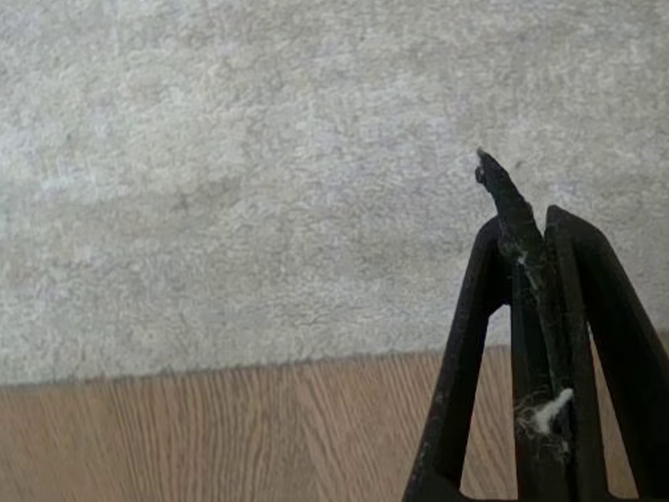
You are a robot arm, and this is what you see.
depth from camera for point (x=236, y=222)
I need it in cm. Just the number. 49.7
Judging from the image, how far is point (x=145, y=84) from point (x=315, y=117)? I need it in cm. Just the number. 9.0
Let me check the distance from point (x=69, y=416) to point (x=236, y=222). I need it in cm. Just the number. 18.0
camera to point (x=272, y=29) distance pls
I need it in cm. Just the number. 45.3
